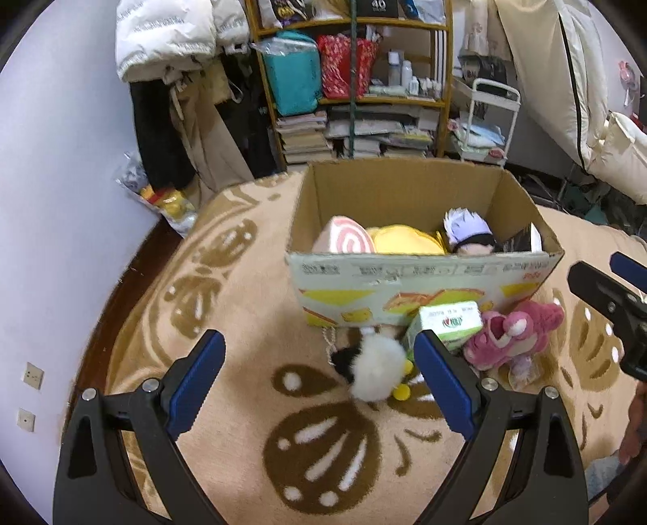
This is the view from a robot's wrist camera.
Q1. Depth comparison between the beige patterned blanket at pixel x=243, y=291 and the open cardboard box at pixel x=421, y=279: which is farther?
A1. The beige patterned blanket is the more distant one.

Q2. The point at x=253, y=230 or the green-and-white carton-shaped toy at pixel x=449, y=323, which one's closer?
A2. It looks like the green-and-white carton-shaped toy at pixel x=449, y=323 is nearer.

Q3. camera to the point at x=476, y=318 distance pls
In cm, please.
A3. Roughly 16.6 centimetres from the viewpoint.

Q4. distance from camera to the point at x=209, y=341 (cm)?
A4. Depth: 9.5 centimetres.

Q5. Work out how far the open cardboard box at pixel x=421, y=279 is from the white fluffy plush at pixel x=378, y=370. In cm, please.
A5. Somewhere around 7.8 centimetres.

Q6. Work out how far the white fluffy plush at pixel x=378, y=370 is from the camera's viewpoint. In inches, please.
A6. 7.1 inches or so.

